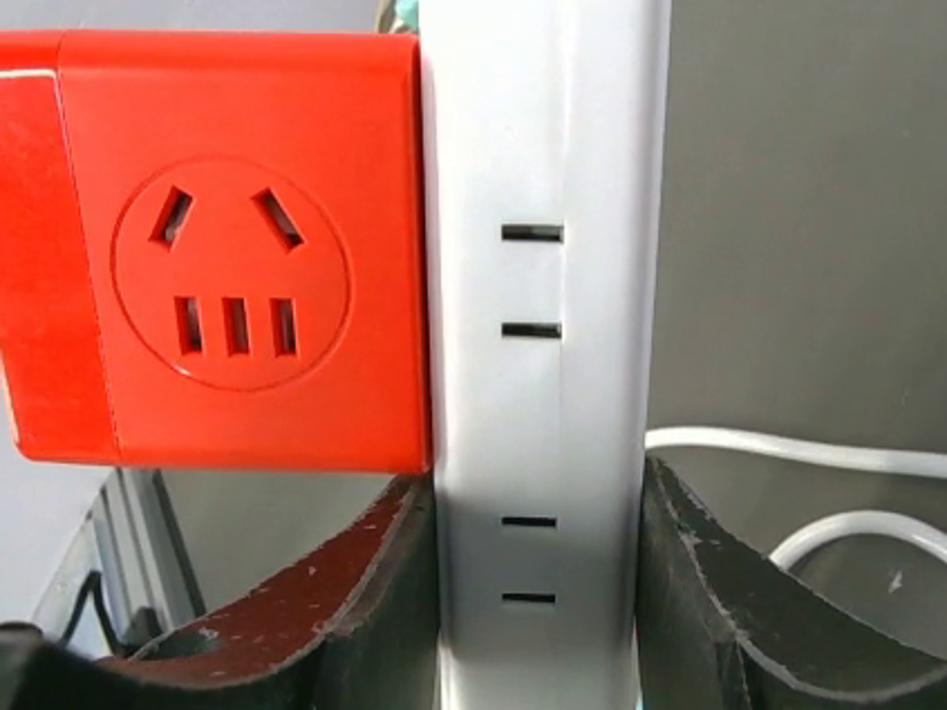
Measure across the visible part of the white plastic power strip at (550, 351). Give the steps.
Physical size ≈ 2.8 cm
Opposite edges: (433, 351), (650, 351)
Size in the image = 650 - 433 = 217 px
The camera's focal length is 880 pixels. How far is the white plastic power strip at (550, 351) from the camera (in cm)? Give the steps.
Depth = focal length × physical size / size in the image = 880 × 2.8 / 217 = 11.4 cm
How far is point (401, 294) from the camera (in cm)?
11.5
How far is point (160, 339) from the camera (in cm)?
11.8
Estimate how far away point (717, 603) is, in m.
0.089
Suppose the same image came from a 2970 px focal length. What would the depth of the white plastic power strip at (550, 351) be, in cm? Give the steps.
Depth = focal length × physical size / size in the image = 2970 × 2.8 / 217 = 38.3 cm
